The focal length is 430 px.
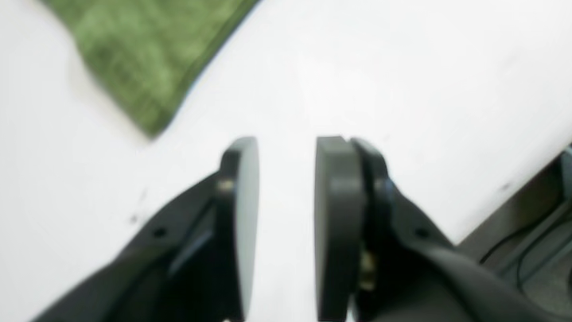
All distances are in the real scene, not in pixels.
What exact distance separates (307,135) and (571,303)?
0.791 m

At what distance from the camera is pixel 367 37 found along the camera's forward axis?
0.158 meters

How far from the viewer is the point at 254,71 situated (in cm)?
17.6

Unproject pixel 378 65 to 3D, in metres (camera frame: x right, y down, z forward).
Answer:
(0.033, -0.033, 0.155)

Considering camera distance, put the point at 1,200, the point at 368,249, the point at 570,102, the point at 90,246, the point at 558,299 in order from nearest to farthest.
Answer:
the point at 368,249 < the point at 570,102 < the point at 90,246 < the point at 1,200 < the point at 558,299

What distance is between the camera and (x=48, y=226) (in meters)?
0.217

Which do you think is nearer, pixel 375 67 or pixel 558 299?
pixel 375 67

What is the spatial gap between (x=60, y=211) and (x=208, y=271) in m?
0.158

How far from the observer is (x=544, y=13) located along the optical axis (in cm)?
13.6

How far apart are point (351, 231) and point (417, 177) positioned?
0.223 feet

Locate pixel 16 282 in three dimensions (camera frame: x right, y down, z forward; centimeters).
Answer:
(-14.0, 6.3, 22.3)

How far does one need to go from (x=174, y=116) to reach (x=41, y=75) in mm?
96

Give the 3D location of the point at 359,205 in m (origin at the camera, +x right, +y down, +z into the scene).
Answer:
(0.014, 0.009, 0.084)

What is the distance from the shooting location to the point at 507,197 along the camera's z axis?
0.135m

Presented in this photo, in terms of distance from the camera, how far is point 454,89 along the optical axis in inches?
5.64

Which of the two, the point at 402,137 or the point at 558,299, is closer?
the point at 402,137

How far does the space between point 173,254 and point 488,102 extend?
11.0 centimetres

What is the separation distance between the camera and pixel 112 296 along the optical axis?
67mm

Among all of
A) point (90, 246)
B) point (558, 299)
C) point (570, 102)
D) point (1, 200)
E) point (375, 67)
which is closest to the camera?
point (570, 102)

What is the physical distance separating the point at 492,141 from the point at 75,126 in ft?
0.619

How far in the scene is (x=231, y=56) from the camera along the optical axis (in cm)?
18.2

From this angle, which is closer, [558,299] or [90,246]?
[90,246]

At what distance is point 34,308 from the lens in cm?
21.3
